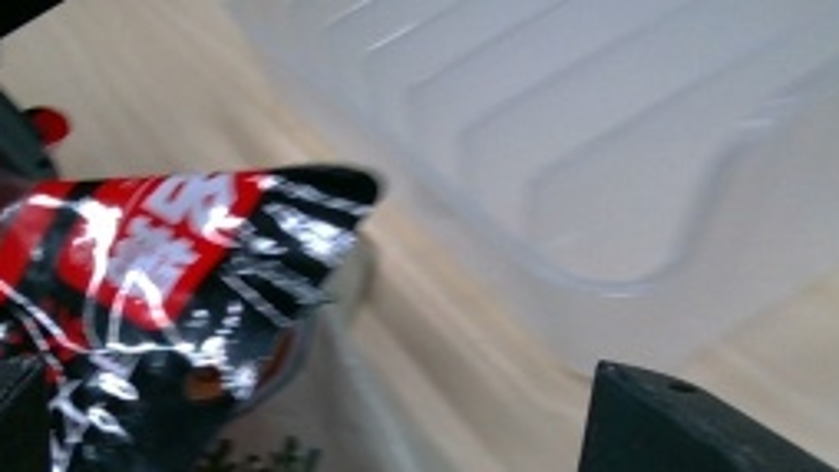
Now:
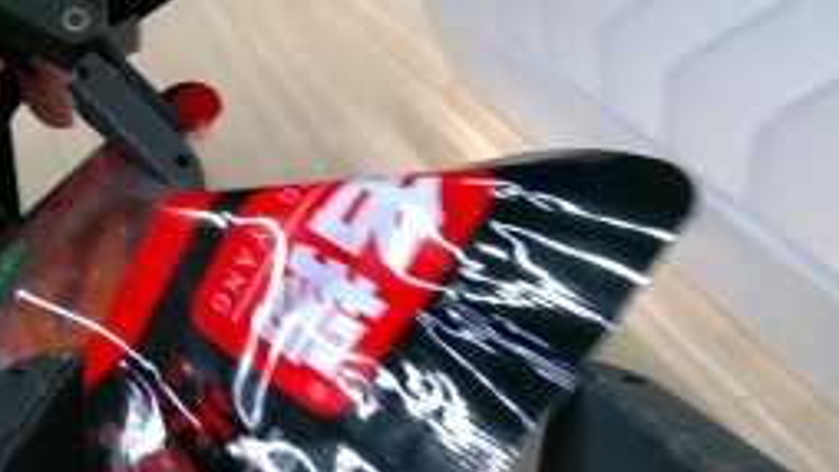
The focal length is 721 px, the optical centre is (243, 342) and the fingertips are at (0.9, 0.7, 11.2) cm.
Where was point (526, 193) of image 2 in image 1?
[283, 185]
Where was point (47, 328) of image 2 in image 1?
out of view
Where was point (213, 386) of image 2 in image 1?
[73, 317]
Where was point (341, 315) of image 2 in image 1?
[166, 264]
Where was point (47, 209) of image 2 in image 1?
out of view
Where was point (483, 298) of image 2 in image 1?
[260, 250]
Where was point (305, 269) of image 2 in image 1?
[139, 234]
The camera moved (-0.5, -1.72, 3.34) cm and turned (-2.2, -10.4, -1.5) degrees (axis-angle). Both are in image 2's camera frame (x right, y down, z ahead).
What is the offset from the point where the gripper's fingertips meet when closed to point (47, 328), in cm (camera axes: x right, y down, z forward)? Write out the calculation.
Match in image 1: out of view, so can't triangulate
Depth by eye ~ 11.8 cm
Right of the camera = (x - centre x) * depth / focal length = (47 - 243) * 11.8 / 721 = -3.2 cm
Down from the camera = (y - centre y) * depth / focal length = (328 - 342) * 11.8 / 721 = -0.2 cm
From the fingertips = (right, down, depth) - fingertips = (-3.2, -0.2, 11.8) - (0.9, 0.7, 11.2) = (-4.1, -0.9, 0.6) cm
Between the fingers? maybe
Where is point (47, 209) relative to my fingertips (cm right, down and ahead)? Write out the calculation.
Match in image 1: out of view, so can't triangulate
Depth by eye ~ 15.0 cm
Right of the camera = (x - centre x) * depth / focal length = (47 - 243) * 15.0 / 721 = -4.1 cm
Down from the camera = (y - centre y) * depth / focal length = (209 - 342) * 15.0 / 721 = -2.8 cm
From the fingertips = (right, down, depth) - fingertips = (-4.1, -2.8, 15.0) - (0.9, 0.7, 11.2) = (-5.0, -3.5, 3.8) cm
Between the fingers? no
